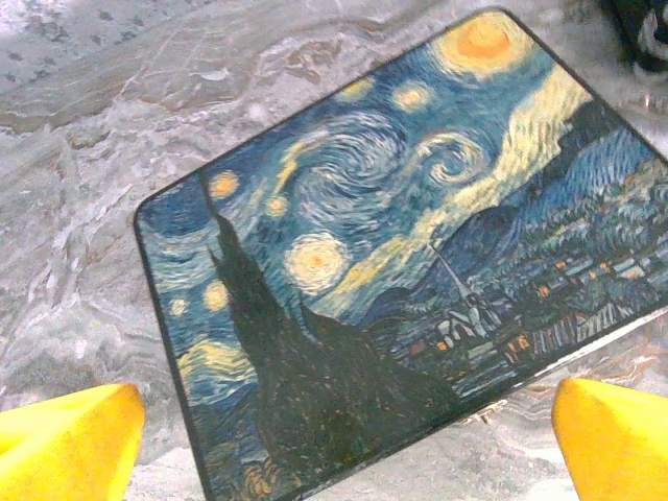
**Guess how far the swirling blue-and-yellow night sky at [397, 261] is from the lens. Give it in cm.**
approx. 18.8 cm

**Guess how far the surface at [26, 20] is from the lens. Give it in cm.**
approx. 42.3 cm

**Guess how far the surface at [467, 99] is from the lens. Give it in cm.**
approx. 20.8 cm

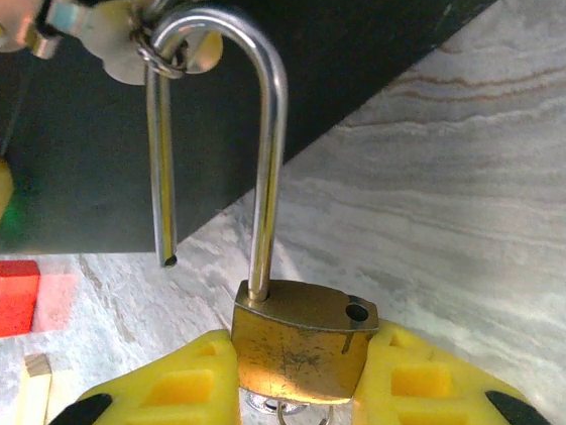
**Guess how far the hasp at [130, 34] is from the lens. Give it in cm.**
approx. 6.0 cm

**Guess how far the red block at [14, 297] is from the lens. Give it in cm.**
approx. 34.0 cm

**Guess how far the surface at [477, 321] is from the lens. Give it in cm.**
approx. 7.8 cm

